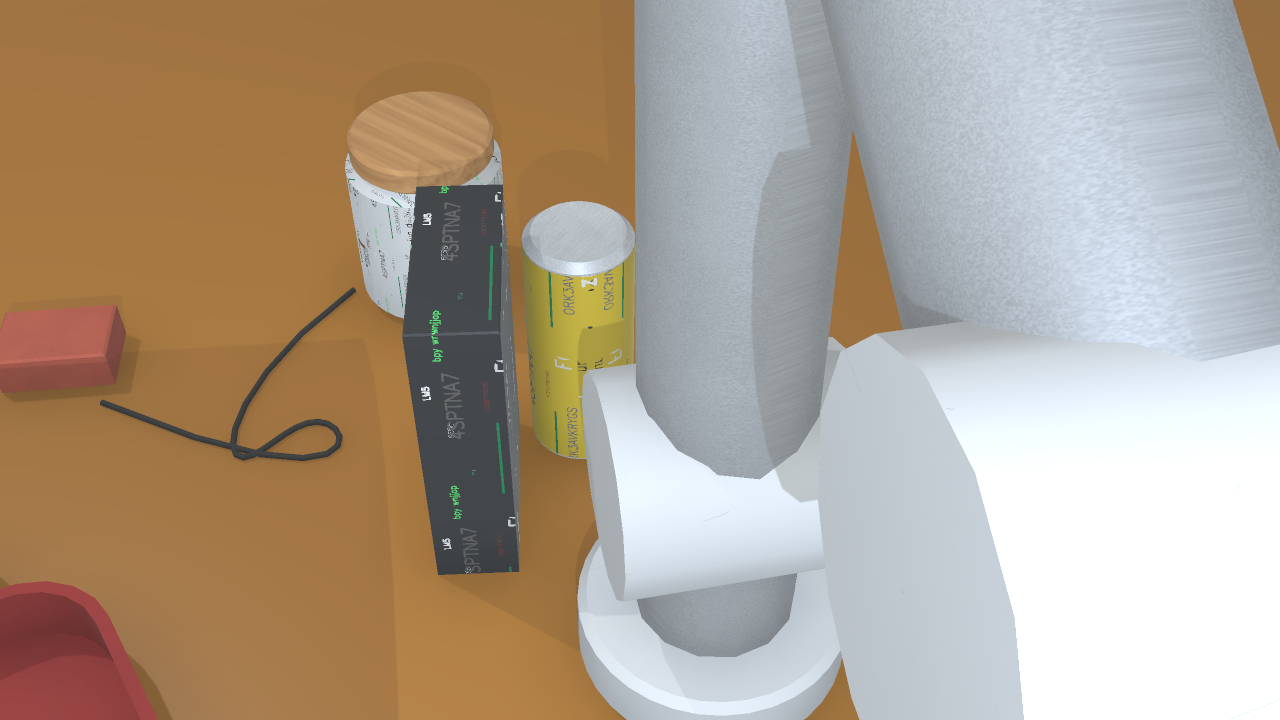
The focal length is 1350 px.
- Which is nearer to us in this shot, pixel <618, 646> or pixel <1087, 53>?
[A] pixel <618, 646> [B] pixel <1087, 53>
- B
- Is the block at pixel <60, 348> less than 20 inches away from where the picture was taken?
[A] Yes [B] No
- B
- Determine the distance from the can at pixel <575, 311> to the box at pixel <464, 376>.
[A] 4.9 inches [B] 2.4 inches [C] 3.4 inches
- C
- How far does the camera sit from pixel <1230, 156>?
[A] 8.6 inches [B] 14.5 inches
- A
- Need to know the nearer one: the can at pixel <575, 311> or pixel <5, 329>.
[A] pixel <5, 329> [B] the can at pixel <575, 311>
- B
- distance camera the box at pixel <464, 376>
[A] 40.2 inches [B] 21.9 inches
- B
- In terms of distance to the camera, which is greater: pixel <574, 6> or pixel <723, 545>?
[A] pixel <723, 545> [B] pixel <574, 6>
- B
